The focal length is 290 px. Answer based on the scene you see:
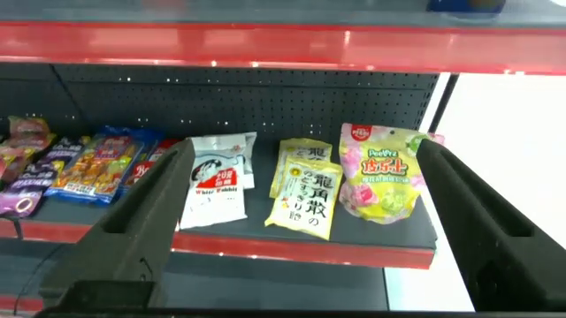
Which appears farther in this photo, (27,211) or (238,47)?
(27,211)

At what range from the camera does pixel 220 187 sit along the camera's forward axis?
639mm

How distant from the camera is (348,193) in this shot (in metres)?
0.606

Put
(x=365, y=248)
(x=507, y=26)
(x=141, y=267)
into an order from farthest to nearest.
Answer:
(x=365, y=248) → (x=507, y=26) → (x=141, y=267)

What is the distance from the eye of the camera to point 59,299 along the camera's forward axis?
0.202 feet

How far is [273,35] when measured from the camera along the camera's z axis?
281 millimetres

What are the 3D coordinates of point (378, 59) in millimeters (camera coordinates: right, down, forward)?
(91, -99, 284)

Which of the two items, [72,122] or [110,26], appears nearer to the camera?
[110,26]

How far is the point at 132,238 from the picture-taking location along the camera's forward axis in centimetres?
7.5

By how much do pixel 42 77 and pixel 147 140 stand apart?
0.294 m

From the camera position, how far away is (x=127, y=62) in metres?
0.304

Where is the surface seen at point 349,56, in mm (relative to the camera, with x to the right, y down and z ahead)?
(63, -103, 284)

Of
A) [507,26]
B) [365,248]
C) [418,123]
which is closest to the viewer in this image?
[507,26]

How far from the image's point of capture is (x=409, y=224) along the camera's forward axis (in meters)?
0.615

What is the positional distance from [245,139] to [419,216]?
43.5 centimetres

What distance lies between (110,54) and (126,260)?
1.003 feet

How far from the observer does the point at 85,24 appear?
0.967 ft

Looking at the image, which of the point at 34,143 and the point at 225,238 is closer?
the point at 225,238

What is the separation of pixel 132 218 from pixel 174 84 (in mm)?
683

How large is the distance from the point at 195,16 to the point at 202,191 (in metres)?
0.410

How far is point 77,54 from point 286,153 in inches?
19.33

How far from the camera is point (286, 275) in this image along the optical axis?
0.954 m

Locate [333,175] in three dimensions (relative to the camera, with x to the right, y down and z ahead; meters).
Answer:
(0.115, 0.033, 0.685)
